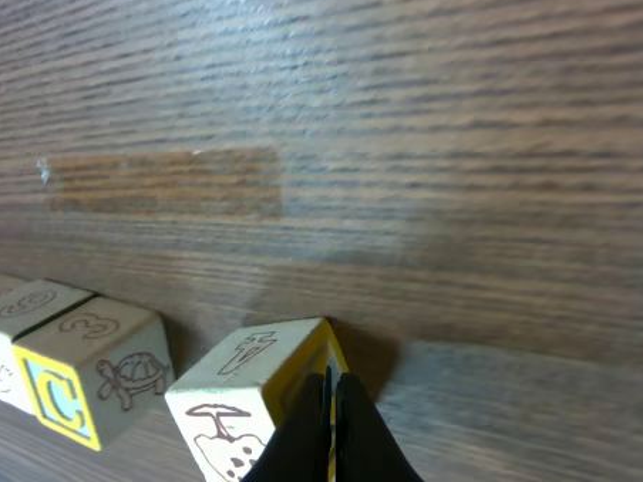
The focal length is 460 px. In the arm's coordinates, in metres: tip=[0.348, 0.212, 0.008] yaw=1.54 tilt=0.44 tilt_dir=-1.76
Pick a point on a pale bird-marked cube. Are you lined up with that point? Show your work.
Pale bird-marked cube: at (231, 395)
Going straight down, the gripper lands at: (365, 345)
Gap right in the picture: about -0.017 m
Gap up in the picture: about 0.001 m
Picture right, in the arm's axes = (cos(yaw), sin(yaw)) = (cos(1.54), sin(1.54)) = (0.031, 1.000)
Picture up, in the arm's axes = (-sin(yaw), cos(yaw)) = (-1.000, 0.031)
Move = gap right * picture right + gap up * picture up = -0.017 * (0.031, 1.000) + 0.001 * (-1.000, 0.031) = (-0.002, -0.017) m
New position = tip + move = (0.348, 0.212) + (-0.002, -0.017) = (0.346, 0.195) m
Distance to move = sqrt((-0.002)^2 + (-0.017)^2) = 0.017 m
Lined up (within 0.02 m)? 0.017 < 0.02, so yes
